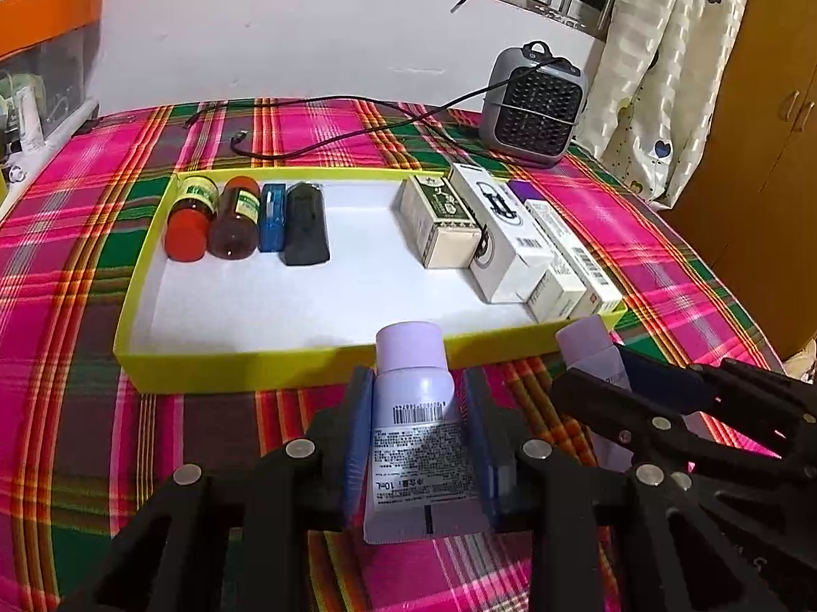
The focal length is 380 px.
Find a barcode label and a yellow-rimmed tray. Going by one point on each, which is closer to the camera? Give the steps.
Barcode label: at (407, 413), depth ~ 10.5 cm
Yellow-rimmed tray: at (211, 324), depth ~ 17.9 cm
Depths: 10.5 < 17.9
Closer: barcode label
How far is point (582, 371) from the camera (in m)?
0.134
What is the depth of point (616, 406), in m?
0.115
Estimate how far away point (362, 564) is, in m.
0.117
